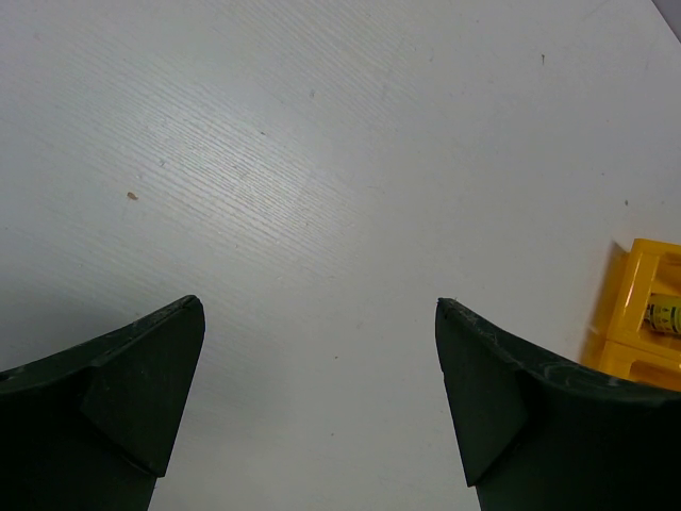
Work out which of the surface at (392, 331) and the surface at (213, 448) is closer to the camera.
the surface at (213, 448)
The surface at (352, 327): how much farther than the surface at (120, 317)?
7.3 centimeters
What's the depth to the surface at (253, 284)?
31.3 centimeters
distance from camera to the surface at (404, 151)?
35.9 centimeters
